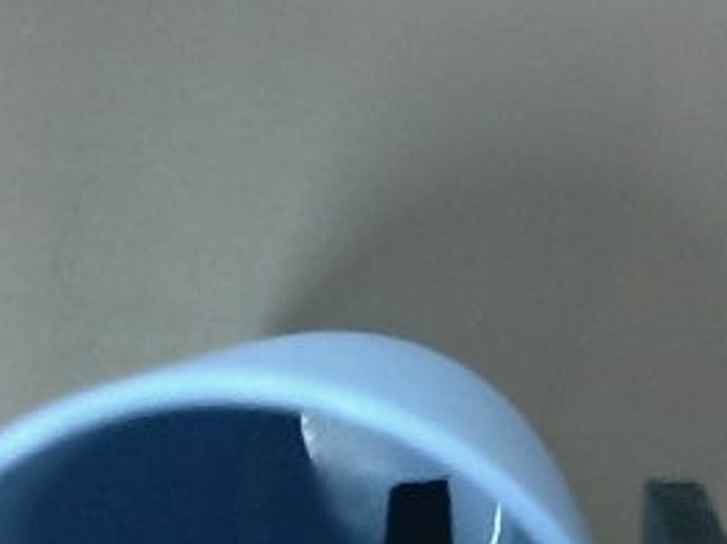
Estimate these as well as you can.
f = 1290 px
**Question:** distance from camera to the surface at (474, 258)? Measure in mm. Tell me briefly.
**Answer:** From the viewpoint of this photo, the surface at (474, 258) is 218 millimeters away.

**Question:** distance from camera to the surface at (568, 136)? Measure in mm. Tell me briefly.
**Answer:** From the viewpoint of this photo, the surface at (568, 136) is 214 millimeters away.

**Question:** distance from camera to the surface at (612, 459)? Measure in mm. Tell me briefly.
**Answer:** From the viewpoint of this photo, the surface at (612, 459) is 217 millimeters away.

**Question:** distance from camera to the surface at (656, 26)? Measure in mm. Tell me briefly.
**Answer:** From the viewpoint of this photo, the surface at (656, 26) is 210 millimeters away.

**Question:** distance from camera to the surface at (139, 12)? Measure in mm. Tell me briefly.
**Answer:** From the viewpoint of this photo, the surface at (139, 12) is 222 millimeters away.

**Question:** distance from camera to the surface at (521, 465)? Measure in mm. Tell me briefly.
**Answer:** From the viewpoint of this photo, the surface at (521, 465) is 150 millimeters away.

